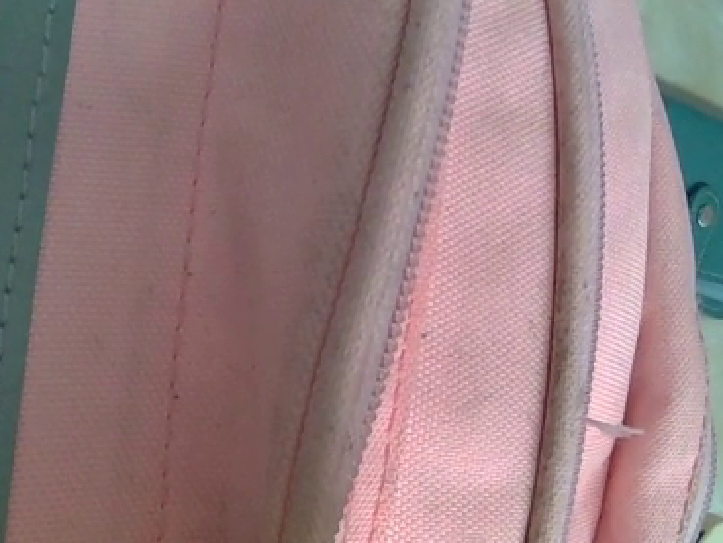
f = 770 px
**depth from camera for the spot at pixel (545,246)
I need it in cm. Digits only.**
11.2

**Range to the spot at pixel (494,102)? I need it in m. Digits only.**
0.108

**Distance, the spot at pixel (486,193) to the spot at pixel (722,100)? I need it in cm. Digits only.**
31.4

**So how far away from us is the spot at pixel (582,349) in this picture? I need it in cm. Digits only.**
11.2

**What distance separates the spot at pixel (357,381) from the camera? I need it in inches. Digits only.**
3.2

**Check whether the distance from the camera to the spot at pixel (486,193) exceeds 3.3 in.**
Yes.

